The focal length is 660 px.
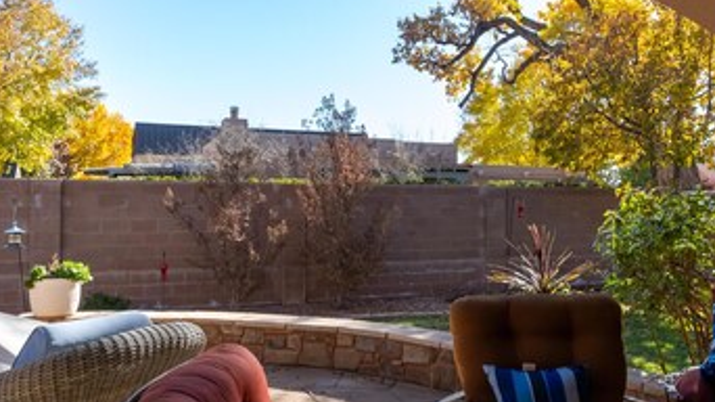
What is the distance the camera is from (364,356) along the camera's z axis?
523cm

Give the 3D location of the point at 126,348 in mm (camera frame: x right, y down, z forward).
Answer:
(-1008, 647, 2913)

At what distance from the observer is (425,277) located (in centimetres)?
945

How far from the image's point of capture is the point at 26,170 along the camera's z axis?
15.4 meters

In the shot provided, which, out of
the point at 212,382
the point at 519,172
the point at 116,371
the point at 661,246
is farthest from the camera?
the point at 519,172

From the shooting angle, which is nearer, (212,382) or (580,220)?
(212,382)

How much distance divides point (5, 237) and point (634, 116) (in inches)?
307

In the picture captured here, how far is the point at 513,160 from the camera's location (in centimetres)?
1980

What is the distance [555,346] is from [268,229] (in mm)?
5949

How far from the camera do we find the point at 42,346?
9.61ft

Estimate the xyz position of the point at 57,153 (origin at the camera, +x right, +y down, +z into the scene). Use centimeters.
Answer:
(-762, -119, 1708)

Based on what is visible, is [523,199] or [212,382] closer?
[212,382]

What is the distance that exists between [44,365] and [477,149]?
60.9 ft

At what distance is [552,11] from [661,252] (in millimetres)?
7045

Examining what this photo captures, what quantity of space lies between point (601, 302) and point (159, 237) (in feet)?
21.4

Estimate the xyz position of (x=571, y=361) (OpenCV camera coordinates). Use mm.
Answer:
(931, 693, 2798)

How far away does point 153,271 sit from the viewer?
8291 millimetres

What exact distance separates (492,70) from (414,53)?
1607 mm

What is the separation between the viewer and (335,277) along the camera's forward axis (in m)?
8.60

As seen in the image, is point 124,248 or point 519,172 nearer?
point 124,248

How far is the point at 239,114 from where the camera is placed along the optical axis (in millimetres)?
23206

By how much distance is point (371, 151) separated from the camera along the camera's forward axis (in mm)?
9689

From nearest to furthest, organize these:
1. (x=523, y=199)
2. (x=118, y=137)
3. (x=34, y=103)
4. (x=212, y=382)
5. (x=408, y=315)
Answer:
1. (x=212, y=382)
2. (x=408, y=315)
3. (x=523, y=199)
4. (x=34, y=103)
5. (x=118, y=137)
